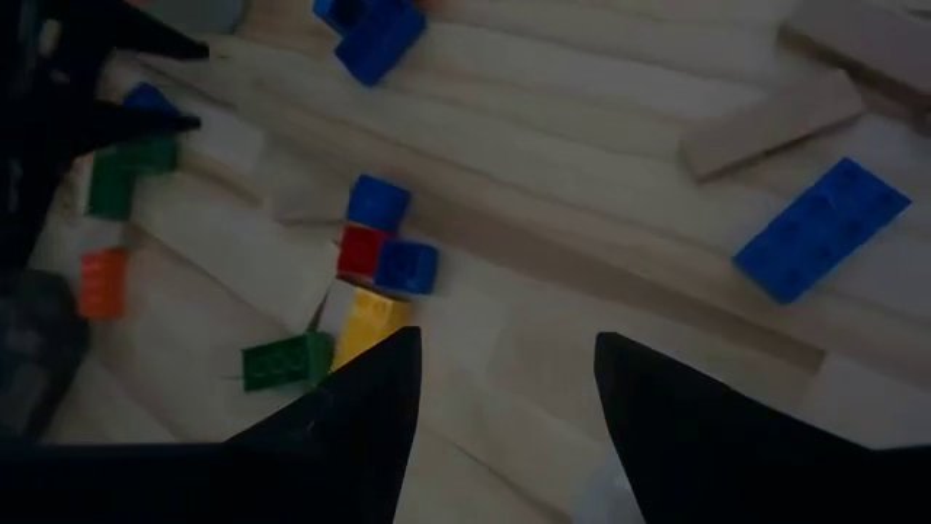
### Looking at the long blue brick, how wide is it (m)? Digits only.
0.032

